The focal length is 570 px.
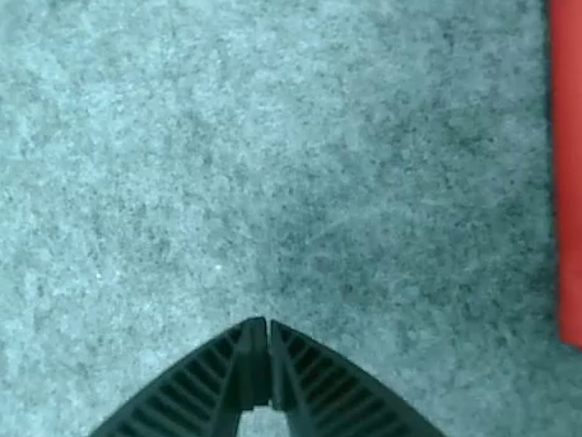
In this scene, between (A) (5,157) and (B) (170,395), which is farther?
(A) (5,157)

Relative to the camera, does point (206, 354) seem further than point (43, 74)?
No

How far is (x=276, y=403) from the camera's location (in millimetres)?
114

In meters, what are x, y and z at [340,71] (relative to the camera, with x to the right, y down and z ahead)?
(0.013, -0.039, 0.154)

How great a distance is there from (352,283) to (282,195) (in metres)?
0.03

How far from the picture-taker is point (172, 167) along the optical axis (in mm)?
156

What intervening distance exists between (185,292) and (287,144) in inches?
1.89

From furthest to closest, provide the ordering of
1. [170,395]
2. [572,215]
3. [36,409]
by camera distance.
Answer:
[36,409]
[572,215]
[170,395]

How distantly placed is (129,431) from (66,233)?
0.08 metres

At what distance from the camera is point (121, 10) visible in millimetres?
160

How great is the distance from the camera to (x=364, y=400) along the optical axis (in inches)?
3.96

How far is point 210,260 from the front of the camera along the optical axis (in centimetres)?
15.4

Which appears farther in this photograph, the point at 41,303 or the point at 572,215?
the point at 41,303

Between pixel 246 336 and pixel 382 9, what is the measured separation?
0.305 ft

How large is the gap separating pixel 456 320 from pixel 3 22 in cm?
14.7

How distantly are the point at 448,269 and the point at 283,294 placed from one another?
0.04 meters

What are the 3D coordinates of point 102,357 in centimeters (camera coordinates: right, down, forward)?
(-5.1, 3.7, 15.5)

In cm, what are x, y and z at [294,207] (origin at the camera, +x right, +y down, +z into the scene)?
(0.1, -0.3, 15.3)

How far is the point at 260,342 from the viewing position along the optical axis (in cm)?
12.2

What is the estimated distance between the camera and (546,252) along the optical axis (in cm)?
14.7

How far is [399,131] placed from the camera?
5.96 inches

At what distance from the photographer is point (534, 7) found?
15.0 cm

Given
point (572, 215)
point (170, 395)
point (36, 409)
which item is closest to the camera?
point (170, 395)
